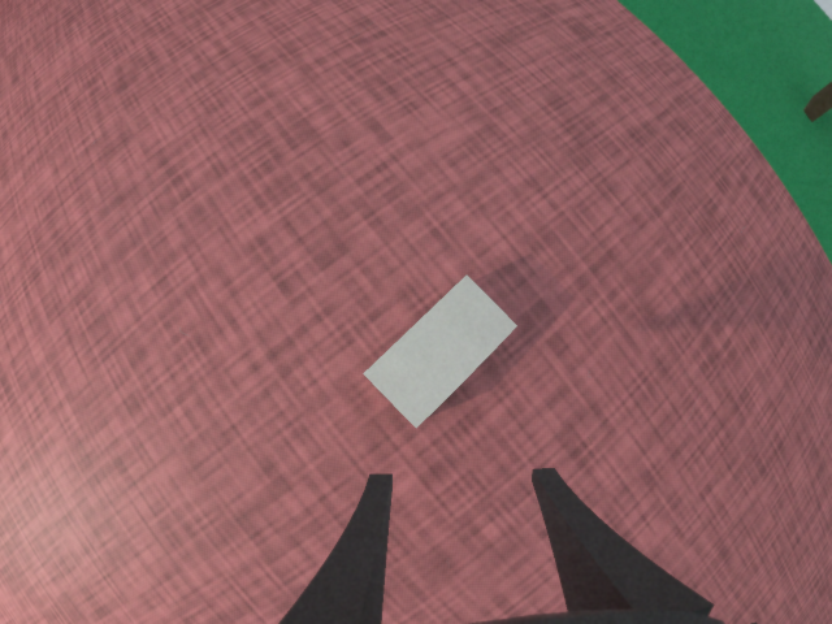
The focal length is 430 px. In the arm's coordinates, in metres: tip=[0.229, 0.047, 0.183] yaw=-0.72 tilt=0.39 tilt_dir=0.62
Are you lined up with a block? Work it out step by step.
Block: pixel (440, 351)
Going straight down, the gripper lands at: (431, 443)
Offset right in the image ≈ 0.001 m
Offset up in the image ≈ 0.042 m
Image right, in the arm's axes = (cos(yaw), sin(yaw)) = (cos(-0.72), sin(-0.72)) = (0.752, -0.659)
Image up, in the arm's axes = (-sin(yaw), cos(yaw)) = (0.659, 0.752)
Move = offset right * image right + offset up * image up = 0.001 * (0.752, -0.659) + 0.042 * (0.659, 0.752) = (0.028, 0.031) m
New position = tip + move = (0.229, 0.047) + (0.028, 0.031) = (0.257, 0.078) m
Distance to move = sqrt(0.028^2 + 0.031^2) = 0.042 m
Lined up (within 0.02 m)? 0.042 >= 0.02, so no
